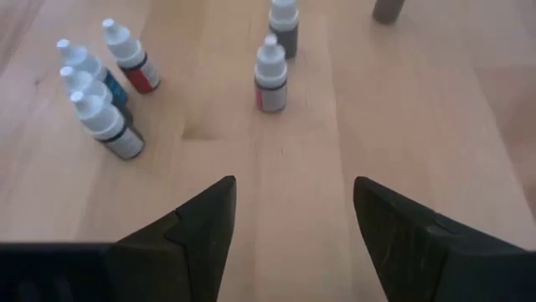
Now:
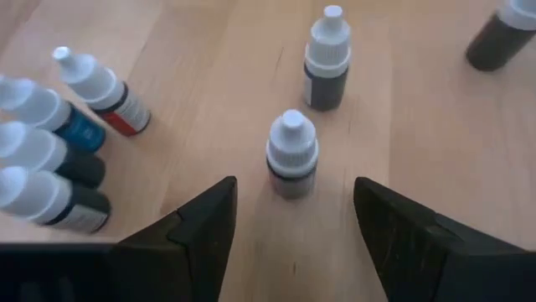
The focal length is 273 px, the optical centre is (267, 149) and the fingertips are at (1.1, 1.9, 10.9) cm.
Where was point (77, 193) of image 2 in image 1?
[125, 123]
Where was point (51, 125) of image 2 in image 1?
[100, 77]
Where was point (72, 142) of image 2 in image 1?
[113, 93]
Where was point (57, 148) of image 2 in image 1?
[107, 94]
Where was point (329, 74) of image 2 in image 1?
[287, 27]
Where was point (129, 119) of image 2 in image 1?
[148, 77]
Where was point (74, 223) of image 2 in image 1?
[122, 145]
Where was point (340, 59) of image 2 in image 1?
[292, 16]
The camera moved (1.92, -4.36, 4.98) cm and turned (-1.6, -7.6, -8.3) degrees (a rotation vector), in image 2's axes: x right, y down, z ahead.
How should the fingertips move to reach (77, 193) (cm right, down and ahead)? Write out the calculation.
Match in image 1: (125, 123)
Lens distortion: small
Corrected for the turn = (125, 123) rotated by (1.6, 7.6, 8.3) degrees = (173, 100)
Shift in x = 173 - 77 = 96 px
Pixels from centre = 173 - 267 = -94 px
Depth = (focal length * move right - pixels from centre * move ahead) / shift = (273 * 1.92 - (-94) * 4.98) / 96 = (524.16 - (-468.12)) / 96 = 992.28 / 96 = 10.3 cm
Right of the camera = (x - centre x) * depth / focal length = (77 - 267) * 10.3 / 273 = -7.2 cm
Down from the camera = (y - centre y) * depth / focal length = (193 - 149) * 10.3 / 273 = 1.7 cm
Offset = (right, down, depth) - fingertips = (-7.2, 1.7, 10.3) - (1.1, 1.9, 10.9) = (-8.3, -0.2, -0.6) cm
Between the fingers? no
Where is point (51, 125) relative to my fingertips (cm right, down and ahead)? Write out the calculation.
Match in image 1: (100, 77)
Lens distortion: small
Corrected for the turn = (100, 77) rotated by (1.6, 7.6, 8.3) degrees = (157, 54)
Shift in x = 157 - 51 = 106 px
Pixels from centre = 157 - 267 = -110 px
Depth = (focal length * move right - pixels from centre * move ahead) / shift = (273 * 1.92 - (-110) * 4.98) / 106 = (524.16 - (-547.8)) / 106 = 1071.96 / 106 = 10.1 cm
Right of the camera = (x - centre x) * depth / focal length = (51 - 267) * 10.1 / 273 = -8.0 cm
Down from the camera = (y - centre y) * depth / focal length = (125 - 149) * 10.1 / 273 = -0.9 cm
Offset = (right, down, depth) - fingertips = (-8.0, -0.9, 10.1) - (1.1, 1.9, 10.9) = (-9.1, -2.8, -0.8) cm
Between the fingers? no
